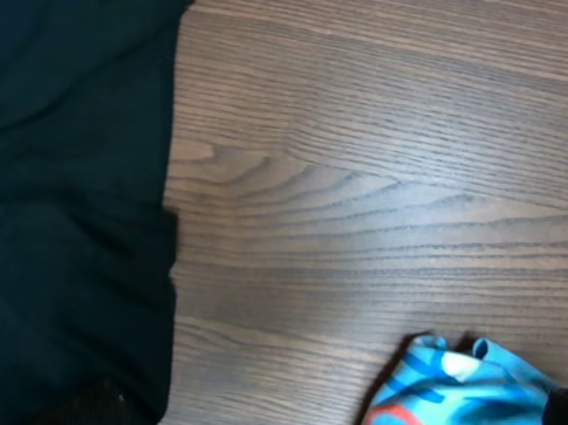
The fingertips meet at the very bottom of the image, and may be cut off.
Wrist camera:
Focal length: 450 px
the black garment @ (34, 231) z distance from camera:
0.289 metres
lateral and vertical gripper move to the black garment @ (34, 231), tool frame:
0.195 metres left, 0.045 metres down
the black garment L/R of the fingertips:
left
